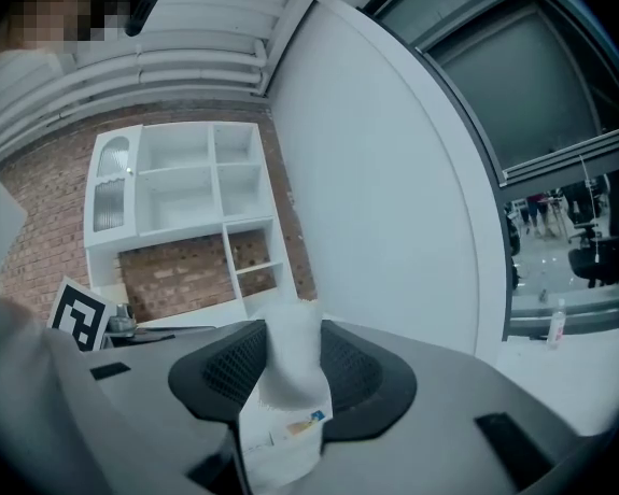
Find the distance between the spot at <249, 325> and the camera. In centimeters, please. 9.6 centimeters
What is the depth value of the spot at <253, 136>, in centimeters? 89.2 centimeters
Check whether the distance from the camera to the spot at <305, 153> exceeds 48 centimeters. yes
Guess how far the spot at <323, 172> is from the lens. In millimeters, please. 939 millimeters
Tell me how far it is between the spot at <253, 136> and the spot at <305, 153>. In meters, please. 0.371 meters
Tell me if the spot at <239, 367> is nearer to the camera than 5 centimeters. no
